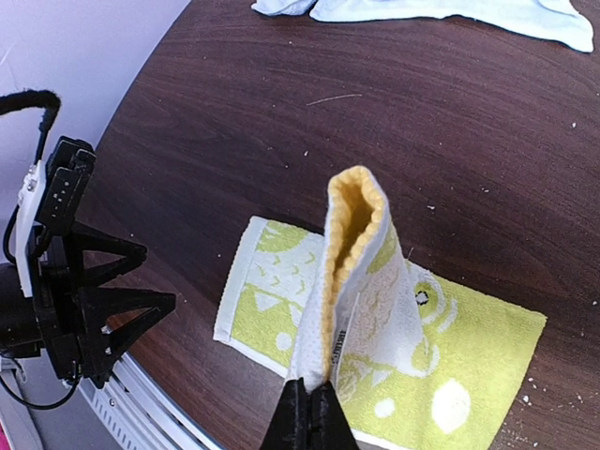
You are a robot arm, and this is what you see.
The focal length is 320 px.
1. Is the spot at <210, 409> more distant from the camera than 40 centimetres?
no
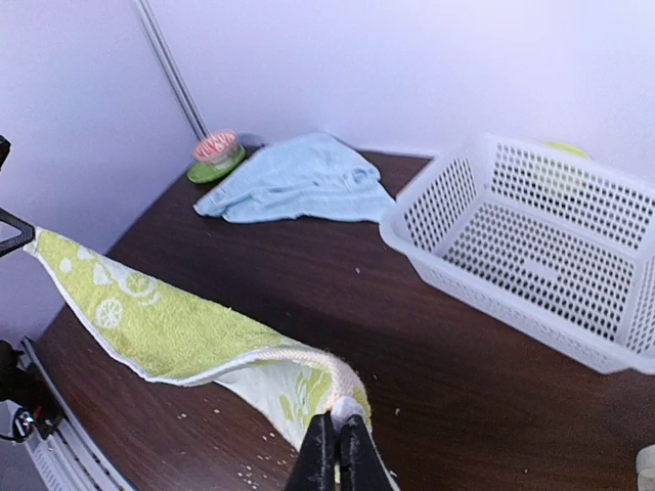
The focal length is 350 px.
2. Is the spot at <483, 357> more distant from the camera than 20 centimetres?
yes
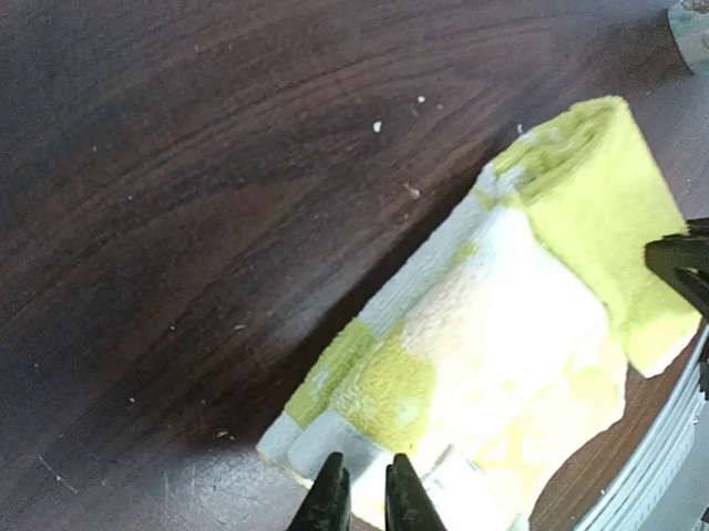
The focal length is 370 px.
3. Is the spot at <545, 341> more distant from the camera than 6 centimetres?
yes
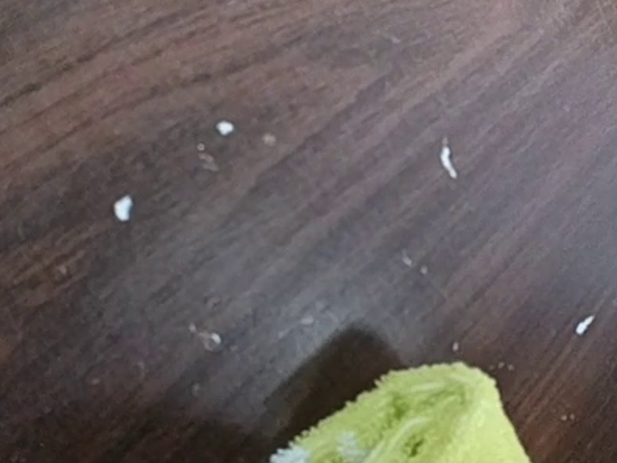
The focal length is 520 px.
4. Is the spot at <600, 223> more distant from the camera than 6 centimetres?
yes
